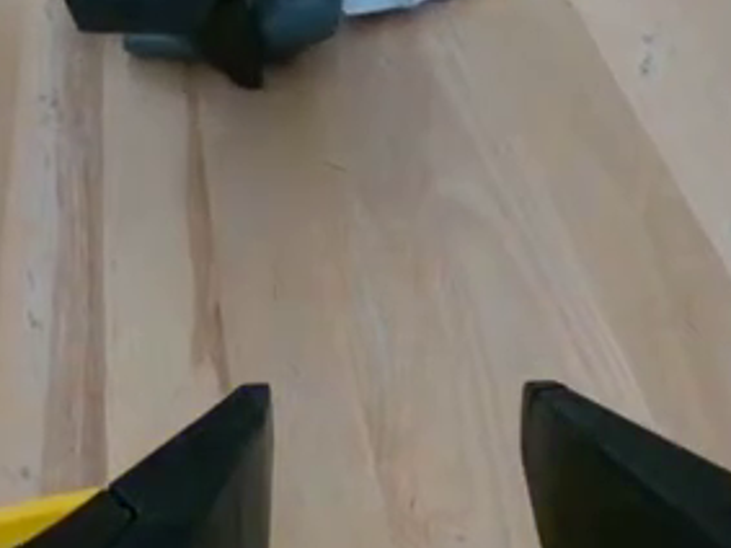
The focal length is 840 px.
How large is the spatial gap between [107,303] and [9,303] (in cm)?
4.4

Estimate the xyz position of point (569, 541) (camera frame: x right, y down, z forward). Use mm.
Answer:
(22, 29, 92)

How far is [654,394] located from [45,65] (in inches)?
13.22

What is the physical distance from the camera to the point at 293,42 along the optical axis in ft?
1.29

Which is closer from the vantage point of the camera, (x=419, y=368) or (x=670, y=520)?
(x=670, y=520)

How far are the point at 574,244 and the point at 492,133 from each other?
2.67 inches

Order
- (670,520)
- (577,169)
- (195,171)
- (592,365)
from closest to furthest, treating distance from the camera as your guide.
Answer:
(670,520), (592,365), (577,169), (195,171)

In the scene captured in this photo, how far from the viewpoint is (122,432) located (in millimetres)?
299

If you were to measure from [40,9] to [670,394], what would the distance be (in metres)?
0.38

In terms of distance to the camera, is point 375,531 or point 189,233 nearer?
point 375,531

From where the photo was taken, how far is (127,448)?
295 mm

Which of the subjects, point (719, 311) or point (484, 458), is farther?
point (719, 311)

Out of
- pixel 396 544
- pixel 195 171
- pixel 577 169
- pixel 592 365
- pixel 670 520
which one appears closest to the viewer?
pixel 670 520

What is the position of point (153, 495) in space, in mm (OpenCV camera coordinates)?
(-19, 19, 72)

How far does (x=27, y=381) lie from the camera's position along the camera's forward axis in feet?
1.04

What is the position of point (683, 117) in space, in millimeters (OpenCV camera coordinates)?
(132, -65, 360)

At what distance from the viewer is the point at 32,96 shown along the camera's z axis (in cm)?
41.7

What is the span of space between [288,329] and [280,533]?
79 millimetres

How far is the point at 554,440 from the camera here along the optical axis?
3.76 inches

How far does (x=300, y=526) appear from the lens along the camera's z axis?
272mm

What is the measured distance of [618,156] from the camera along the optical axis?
0.35 metres

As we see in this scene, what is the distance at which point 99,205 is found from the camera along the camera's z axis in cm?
36.7
